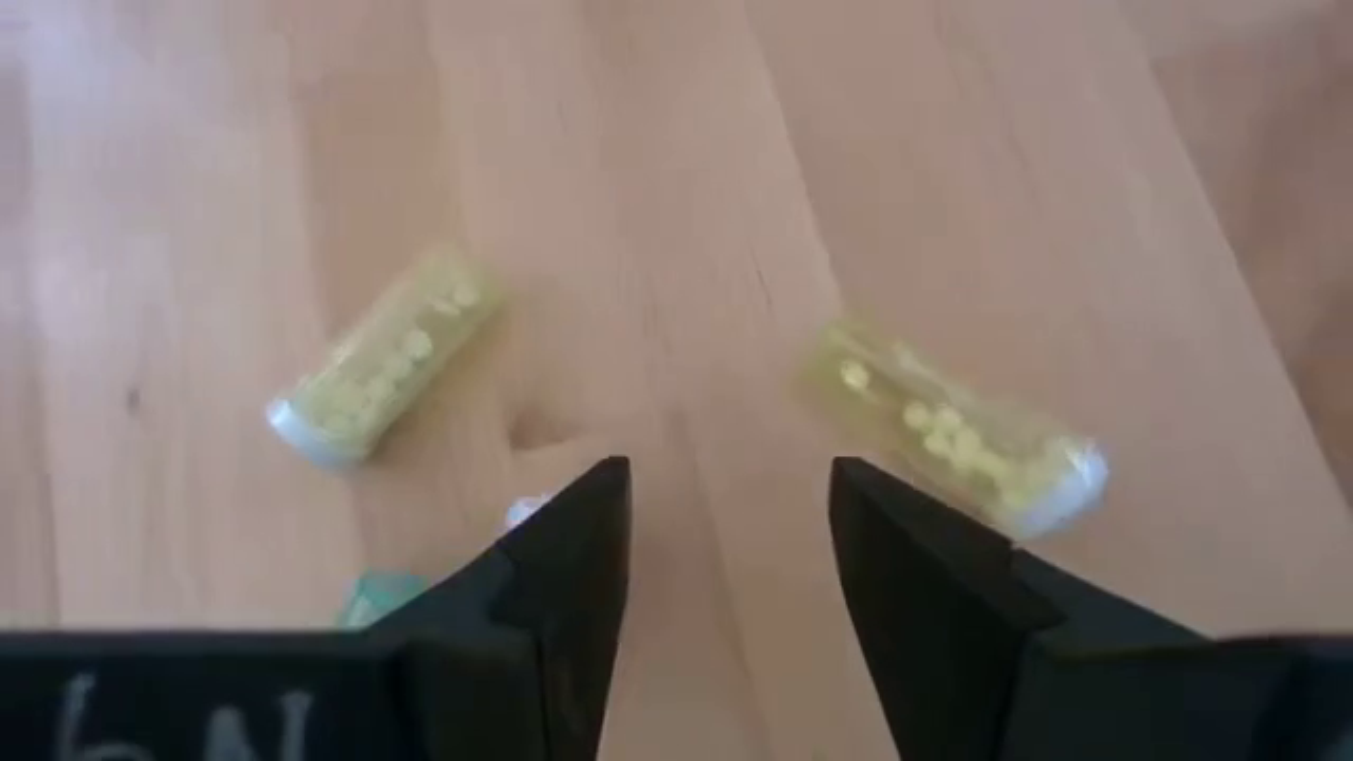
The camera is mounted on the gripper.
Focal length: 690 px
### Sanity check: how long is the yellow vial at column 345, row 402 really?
6.7 cm

